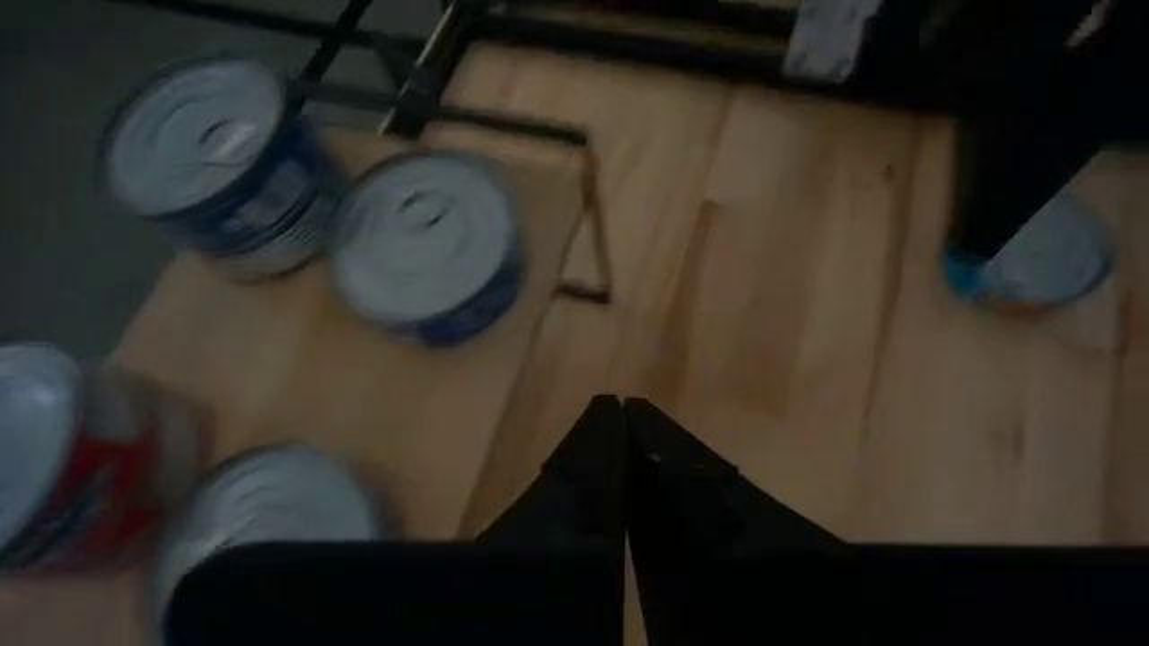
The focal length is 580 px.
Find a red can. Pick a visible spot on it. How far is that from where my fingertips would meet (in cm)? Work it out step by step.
Where the fingertips would meet: pixel (632, 429), depth ≈ 11.0 cm
Red can: pixel (101, 438), depth ≈ 20.7 cm
Ahead = object depth - fingertip depth = 20.7 - 11.0 = 9.7 cm
Right of the fingertips ≈ -18.2 cm
Down from the fingertips ≈ 2.1 cm
Distance = sqrt(ahead^2 + right^2 + down^2) = sqrt(9.7^2 + (-18.2)^2 + 2.1^2) = 20.7 cm
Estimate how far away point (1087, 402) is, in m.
0.354
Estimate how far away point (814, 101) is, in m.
0.467
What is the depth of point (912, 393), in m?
0.370
